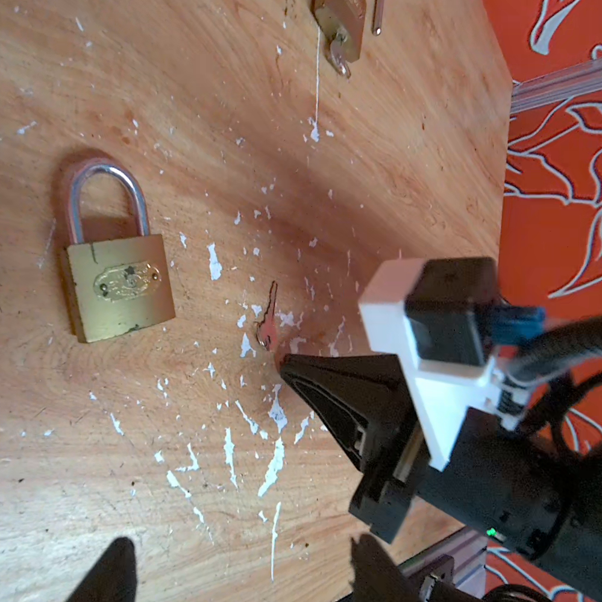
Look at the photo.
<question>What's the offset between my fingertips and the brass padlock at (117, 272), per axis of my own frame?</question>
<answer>Left by 52 mm / up by 27 mm / forward by 108 mm.</answer>
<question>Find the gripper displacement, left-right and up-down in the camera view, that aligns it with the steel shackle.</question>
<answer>Left by 61 mm / up by 67 mm.</answer>
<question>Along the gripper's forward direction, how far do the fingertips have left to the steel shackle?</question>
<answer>122 mm.</answer>
